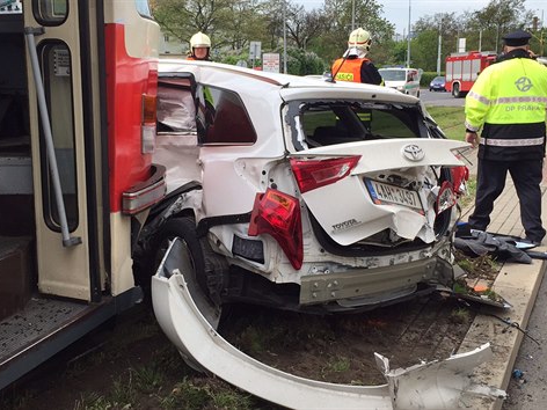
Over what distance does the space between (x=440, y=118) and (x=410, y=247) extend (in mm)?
18536

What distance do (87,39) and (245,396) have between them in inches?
74.9

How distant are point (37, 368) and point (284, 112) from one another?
2.03m

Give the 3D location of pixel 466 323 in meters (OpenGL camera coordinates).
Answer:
(1.32, -0.81, -4.39)

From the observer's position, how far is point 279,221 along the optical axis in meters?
3.38

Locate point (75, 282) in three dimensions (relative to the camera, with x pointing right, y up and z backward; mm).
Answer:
(-1024, -400, -3298)

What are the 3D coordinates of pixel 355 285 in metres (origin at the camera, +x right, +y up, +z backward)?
(0.46, -0.46, -3.62)

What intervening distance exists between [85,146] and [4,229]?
2.33ft

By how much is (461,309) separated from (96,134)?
2821 mm

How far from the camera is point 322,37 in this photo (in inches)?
2360

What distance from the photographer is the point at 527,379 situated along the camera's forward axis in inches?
153

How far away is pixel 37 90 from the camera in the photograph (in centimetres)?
304

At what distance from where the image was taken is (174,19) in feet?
158

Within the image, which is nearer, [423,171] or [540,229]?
[423,171]

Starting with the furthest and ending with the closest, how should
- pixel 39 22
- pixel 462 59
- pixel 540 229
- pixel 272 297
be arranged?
pixel 462 59 > pixel 540 229 > pixel 272 297 > pixel 39 22

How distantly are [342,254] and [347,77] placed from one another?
4.02 meters

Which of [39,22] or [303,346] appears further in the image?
[303,346]

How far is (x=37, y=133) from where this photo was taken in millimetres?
3206

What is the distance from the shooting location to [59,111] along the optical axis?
321cm

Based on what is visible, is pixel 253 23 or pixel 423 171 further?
pixel 253 23

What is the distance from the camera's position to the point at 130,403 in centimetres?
319

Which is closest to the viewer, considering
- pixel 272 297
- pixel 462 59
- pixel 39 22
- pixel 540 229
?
pixel 39 22

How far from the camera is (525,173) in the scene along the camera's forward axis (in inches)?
243
